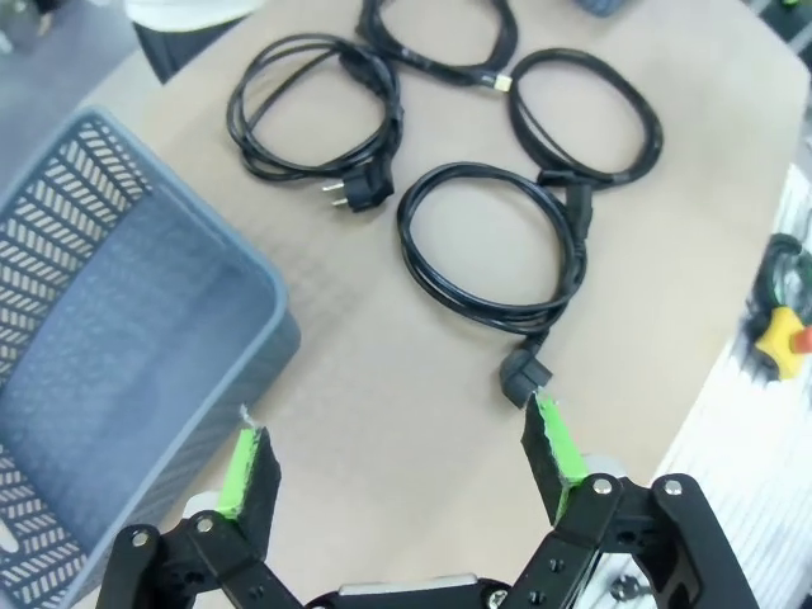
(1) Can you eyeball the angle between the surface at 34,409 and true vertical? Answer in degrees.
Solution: 90
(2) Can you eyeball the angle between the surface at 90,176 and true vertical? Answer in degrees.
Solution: 1
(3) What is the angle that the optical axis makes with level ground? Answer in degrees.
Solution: 78
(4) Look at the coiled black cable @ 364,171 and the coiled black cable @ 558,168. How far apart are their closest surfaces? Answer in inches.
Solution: 4.0
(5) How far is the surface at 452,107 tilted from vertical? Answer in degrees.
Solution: 90
